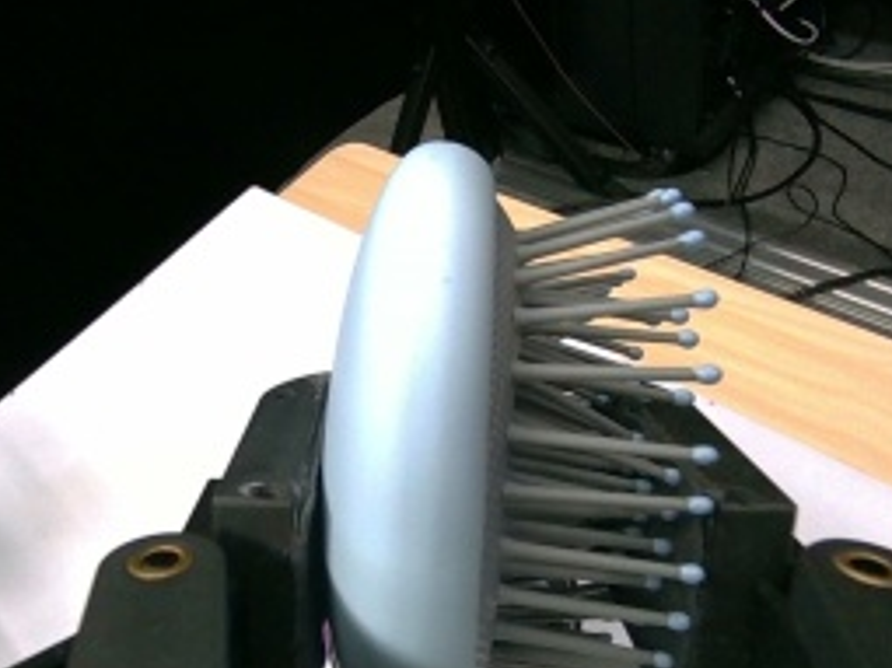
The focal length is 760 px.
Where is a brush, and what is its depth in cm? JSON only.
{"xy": [459, 463], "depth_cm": 7.1}
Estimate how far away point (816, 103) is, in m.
1.475
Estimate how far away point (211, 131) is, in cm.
123.2
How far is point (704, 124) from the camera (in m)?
1.378
